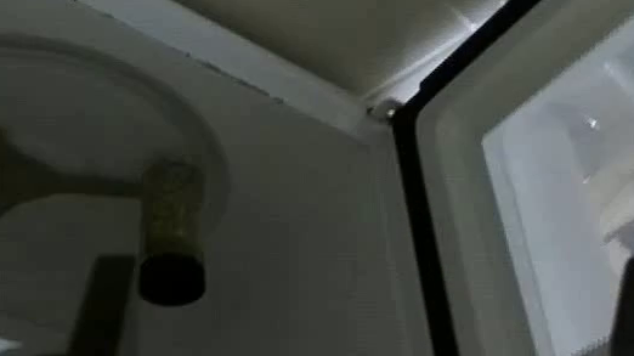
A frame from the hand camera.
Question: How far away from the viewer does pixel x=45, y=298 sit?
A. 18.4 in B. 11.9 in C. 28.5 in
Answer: C

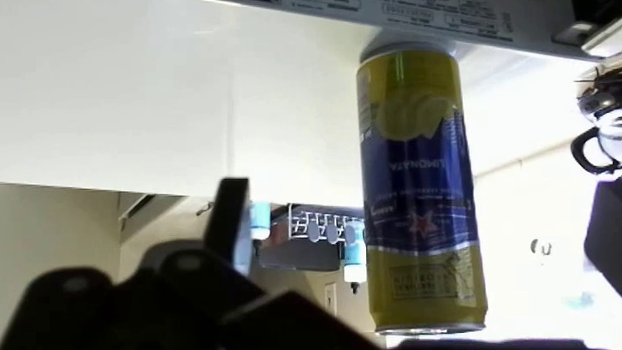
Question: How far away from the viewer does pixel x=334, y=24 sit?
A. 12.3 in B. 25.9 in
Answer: A

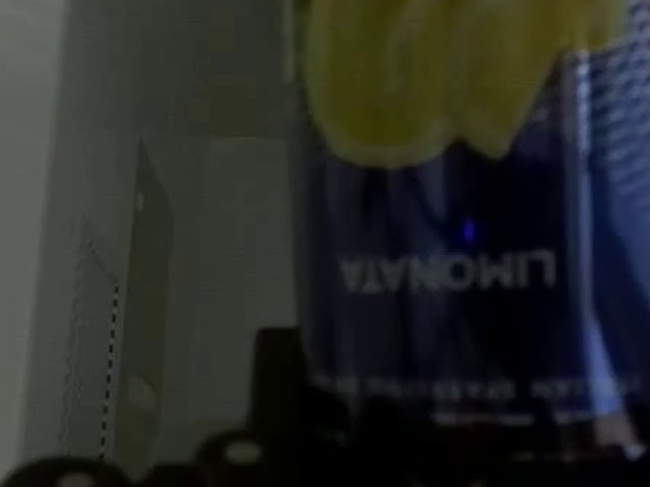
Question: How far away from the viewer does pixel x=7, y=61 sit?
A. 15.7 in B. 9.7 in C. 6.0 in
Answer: B

